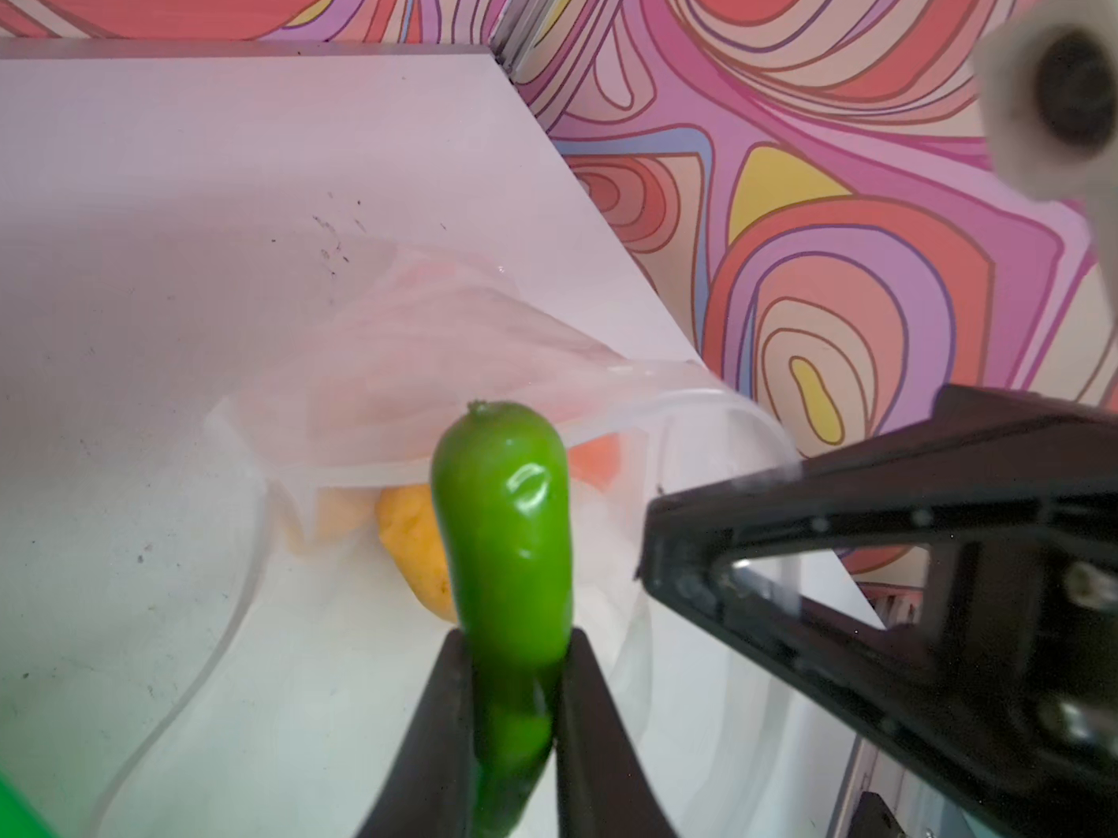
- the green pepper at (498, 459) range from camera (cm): 7.6
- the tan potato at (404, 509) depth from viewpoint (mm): 249
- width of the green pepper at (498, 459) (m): 0.018
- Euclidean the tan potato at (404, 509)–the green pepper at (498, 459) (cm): 18.7
